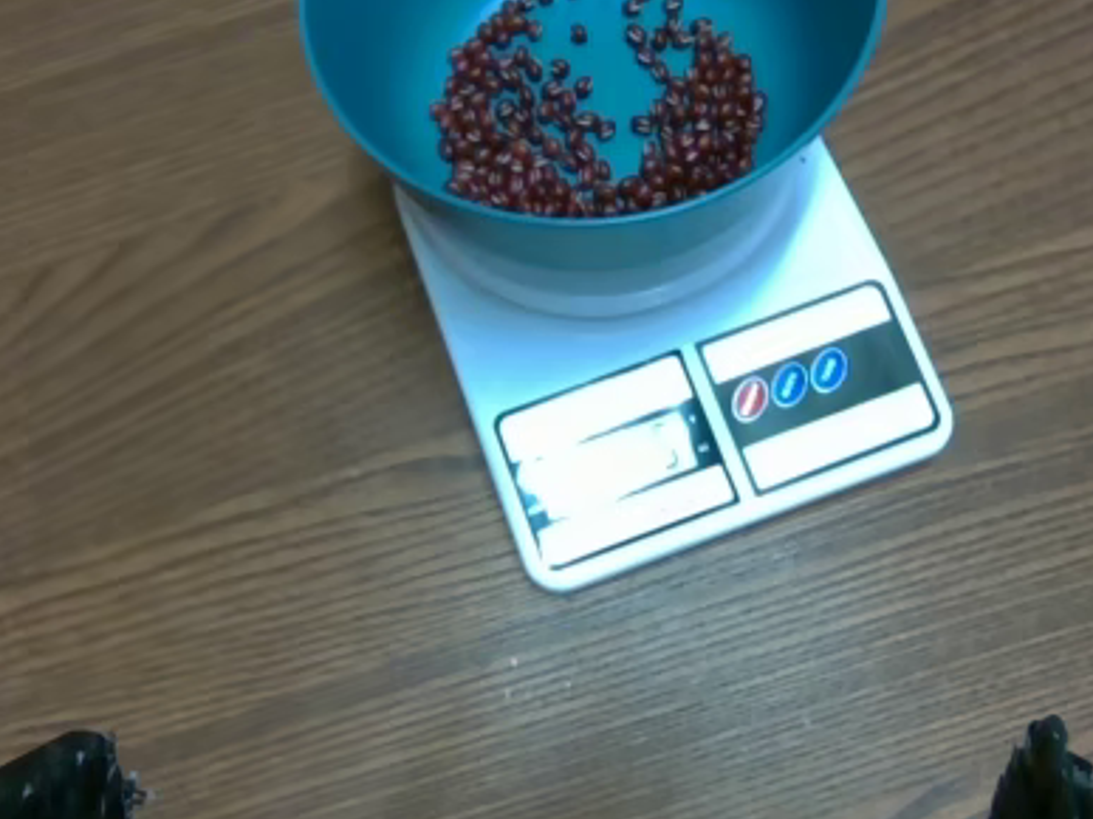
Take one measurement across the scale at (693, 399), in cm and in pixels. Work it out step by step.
Actual size ≈ 15.1 cm
Edge pixels: (464, 397), (876, 248)
Apparent size = √((876 − 464)² + (397 − 248)²) = 438 px
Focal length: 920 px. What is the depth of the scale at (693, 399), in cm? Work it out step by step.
Distance = focal length × actual size / apparent size = 920 × 15.1 / 438 = 31.7 cm
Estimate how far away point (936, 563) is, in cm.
30.7
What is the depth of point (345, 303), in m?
0.347
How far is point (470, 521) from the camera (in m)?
0.320
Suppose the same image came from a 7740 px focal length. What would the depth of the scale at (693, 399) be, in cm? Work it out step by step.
Distance = focal length × actual size / apparent size = 7740 × 15.1 / 438 = 266.8 cm
